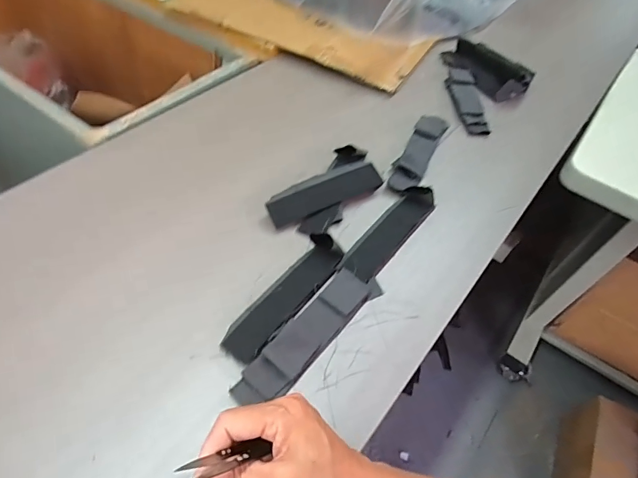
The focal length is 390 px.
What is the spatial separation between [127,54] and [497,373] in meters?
1.435

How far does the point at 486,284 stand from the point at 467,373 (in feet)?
0.943

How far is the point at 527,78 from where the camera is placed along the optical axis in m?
0.790

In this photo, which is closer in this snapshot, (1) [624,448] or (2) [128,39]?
(1) [624,448]

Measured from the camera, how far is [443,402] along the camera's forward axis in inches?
43.83

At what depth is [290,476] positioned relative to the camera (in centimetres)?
24.2

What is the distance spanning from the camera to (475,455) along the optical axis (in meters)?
1.057

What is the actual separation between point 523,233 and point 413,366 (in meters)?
1.126

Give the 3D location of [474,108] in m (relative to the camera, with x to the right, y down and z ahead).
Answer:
(0.299, -0.250, 0.750)

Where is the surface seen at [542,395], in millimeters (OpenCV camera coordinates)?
(638, 446, 1117)

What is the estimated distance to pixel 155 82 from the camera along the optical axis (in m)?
1.182

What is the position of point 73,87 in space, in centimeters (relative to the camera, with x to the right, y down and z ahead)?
(-88.2, -54.5, 140.3)

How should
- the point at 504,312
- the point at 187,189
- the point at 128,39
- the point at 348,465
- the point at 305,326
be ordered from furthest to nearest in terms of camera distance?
the point at 504,312
the point at 128,39
the point at 187,189
the point at 305,326
the point at 348,465

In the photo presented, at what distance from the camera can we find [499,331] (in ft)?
4.030

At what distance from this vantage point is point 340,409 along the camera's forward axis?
41.6cm

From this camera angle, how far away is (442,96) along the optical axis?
77.6 cm

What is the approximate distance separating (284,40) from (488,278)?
3.070ft

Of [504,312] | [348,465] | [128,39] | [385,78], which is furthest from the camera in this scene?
[504,312]

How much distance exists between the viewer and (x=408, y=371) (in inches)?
17.45

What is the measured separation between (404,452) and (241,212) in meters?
0.825

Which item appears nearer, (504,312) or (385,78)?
(385,78)

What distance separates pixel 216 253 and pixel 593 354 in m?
1.155

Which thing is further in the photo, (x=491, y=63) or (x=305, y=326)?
(x=491, y=63)
